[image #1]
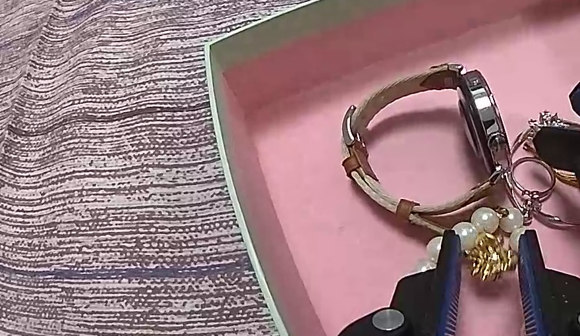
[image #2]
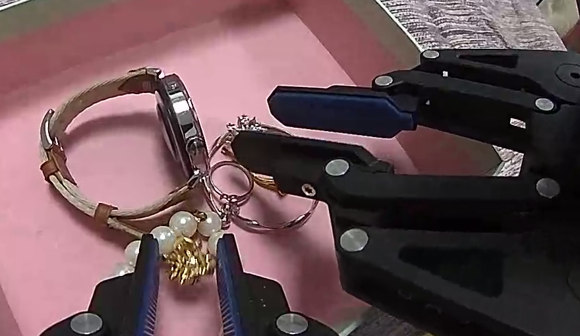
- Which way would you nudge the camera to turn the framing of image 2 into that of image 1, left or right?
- left
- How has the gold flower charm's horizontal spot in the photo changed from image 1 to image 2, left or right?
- left
